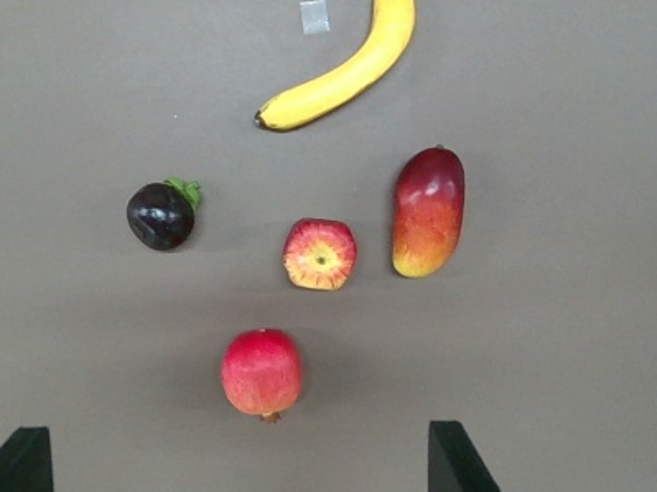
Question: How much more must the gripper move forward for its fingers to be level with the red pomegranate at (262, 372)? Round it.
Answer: 40 centimetres

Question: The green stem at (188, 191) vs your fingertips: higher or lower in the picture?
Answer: higher

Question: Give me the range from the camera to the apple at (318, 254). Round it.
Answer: 57 centimetres

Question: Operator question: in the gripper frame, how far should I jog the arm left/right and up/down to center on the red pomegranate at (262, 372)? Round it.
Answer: left: 1 centimetre; down: 13 centimetres

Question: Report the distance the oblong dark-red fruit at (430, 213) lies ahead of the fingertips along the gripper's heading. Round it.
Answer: 40 centimetres

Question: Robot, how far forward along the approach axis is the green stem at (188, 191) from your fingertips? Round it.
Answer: 44 centimetres

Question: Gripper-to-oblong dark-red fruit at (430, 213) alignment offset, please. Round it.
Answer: right: 14 centimetres; up: 1 centimetre

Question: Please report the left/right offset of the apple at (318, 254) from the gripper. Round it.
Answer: right: 4 centimetres

